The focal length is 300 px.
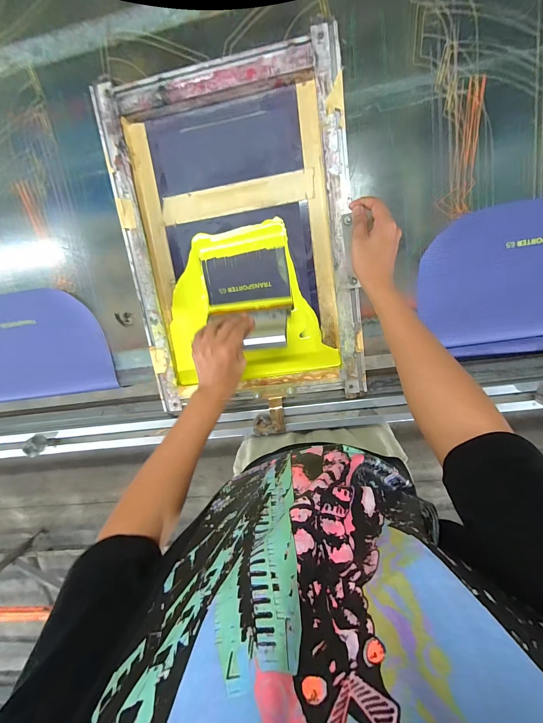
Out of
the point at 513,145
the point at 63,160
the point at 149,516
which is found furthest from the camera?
the point at 63,160

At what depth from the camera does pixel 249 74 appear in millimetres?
457

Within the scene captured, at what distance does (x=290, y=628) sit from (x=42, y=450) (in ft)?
2.214

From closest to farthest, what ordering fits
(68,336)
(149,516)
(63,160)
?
1. (149,516)
2. (63,160)
3. (68,336)

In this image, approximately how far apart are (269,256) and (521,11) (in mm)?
509

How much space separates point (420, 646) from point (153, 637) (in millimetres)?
186

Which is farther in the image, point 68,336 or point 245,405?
point 68,336

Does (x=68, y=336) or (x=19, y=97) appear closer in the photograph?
(x=19, y=97)

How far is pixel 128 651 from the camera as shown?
0.699 feet

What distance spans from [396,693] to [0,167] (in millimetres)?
883

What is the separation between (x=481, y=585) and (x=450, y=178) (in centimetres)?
55.9

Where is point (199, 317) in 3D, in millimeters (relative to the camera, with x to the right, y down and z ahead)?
(-137, -84, 565)

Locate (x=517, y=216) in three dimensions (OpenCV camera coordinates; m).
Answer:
(0.421, -0.248, 0.505)

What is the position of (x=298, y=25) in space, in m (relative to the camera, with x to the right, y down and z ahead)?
(0.042, -0.522, 0.458)

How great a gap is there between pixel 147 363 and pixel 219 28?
1.961ft

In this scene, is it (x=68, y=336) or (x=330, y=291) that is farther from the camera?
(x=68, y=336)

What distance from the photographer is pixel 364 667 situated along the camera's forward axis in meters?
0.168

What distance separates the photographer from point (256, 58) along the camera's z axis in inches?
17.68

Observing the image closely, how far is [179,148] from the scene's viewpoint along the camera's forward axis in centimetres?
51.3

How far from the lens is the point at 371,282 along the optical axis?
420 millimetres

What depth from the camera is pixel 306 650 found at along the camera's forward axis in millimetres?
195

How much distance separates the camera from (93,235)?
56.8 centimetres

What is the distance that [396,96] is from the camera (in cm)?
47.2
